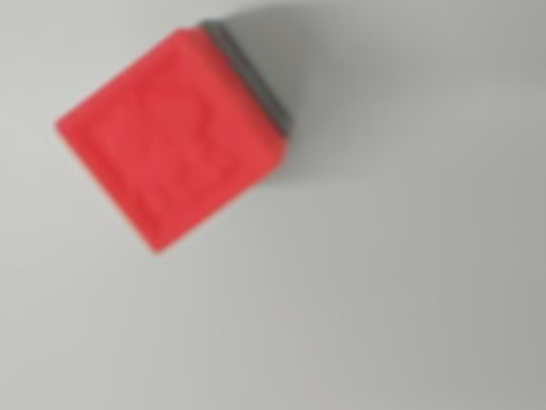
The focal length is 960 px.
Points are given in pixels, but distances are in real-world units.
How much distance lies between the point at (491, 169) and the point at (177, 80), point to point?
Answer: 16.3 cm
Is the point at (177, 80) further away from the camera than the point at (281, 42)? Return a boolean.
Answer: False
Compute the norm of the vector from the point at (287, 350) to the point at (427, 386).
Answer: 6.8 cm
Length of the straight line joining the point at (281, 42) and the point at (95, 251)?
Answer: 12.6 cm
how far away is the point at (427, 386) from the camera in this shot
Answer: 44.3 cm
